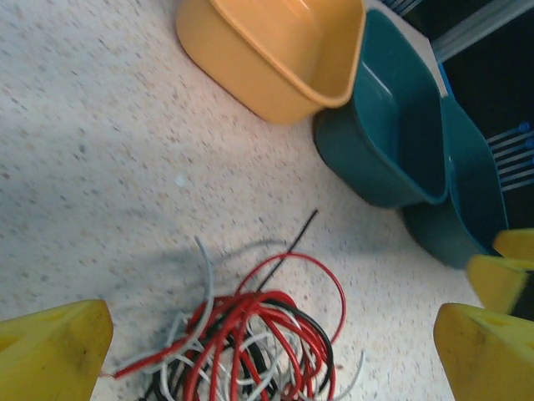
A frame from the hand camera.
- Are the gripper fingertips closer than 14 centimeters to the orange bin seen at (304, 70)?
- no
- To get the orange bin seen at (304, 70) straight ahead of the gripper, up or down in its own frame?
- up
